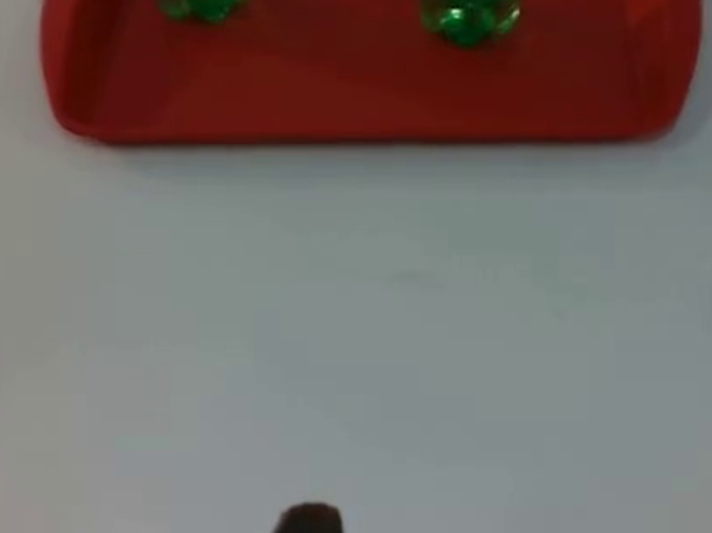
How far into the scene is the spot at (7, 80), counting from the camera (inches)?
Depth: 25 inches.
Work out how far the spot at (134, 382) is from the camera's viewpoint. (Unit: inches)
I'd estimate 19 inches.
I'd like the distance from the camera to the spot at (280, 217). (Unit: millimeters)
555 millimeters.
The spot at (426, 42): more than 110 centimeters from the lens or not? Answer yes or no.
no
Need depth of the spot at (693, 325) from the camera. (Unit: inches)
Somewhere near 19 inches.
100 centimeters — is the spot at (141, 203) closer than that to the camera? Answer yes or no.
yes
